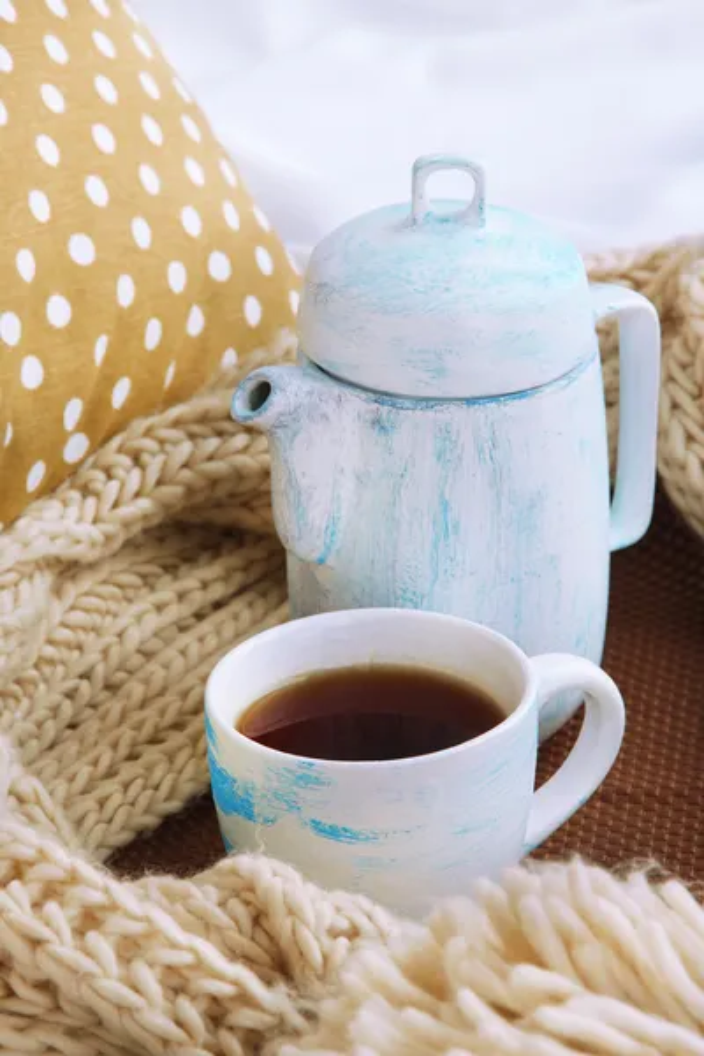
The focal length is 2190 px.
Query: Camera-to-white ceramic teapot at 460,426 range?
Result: In this image, the depth of the white ceramic teapot at 460,426 is roughly 26.3 inches.
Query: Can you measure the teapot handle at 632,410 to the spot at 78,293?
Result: Straight-line distance, the teapot handle at 632,410 to the spot at 78,293: 7.7 inches.
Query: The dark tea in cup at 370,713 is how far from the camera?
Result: The picture puts the dark tea in cup at 370,713 at a depth of 26.0 inches.
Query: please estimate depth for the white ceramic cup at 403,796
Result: The depth of the white ceramic cup at 403,796 is 23.7 inches.
